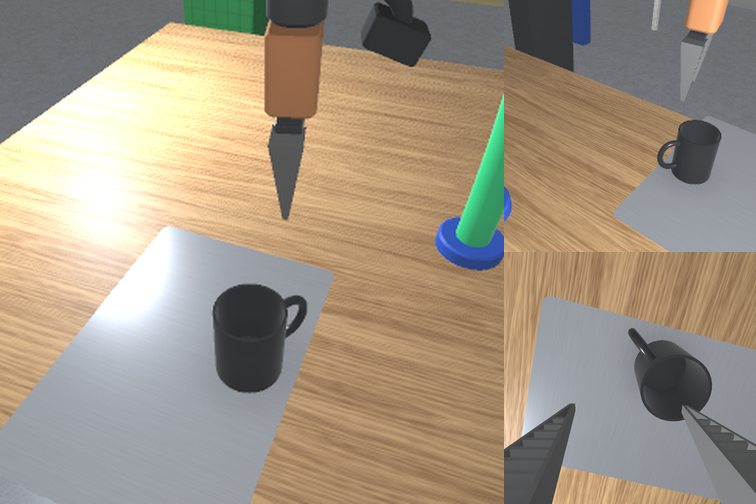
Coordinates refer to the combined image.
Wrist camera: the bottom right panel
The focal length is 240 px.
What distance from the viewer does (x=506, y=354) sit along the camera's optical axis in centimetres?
31.6

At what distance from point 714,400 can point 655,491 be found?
7.09 inches

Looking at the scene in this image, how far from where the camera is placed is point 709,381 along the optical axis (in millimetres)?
248

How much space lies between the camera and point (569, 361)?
1.062 feet

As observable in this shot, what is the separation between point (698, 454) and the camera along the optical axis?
381 millimetres

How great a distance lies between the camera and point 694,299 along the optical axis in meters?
0.309

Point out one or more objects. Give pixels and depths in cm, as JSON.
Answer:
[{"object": "mug", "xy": [669, 378], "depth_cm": 33.5}]

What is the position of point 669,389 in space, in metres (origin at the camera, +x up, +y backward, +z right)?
(-0.016, -0.338, 0.054)

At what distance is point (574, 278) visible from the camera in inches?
11.49

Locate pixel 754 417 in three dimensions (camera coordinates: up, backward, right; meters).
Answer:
(-0.058, -0.366, 0.181)

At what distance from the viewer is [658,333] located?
319 millimetres

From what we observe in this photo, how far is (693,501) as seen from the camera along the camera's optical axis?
16.12 inches

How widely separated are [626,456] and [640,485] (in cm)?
6.1
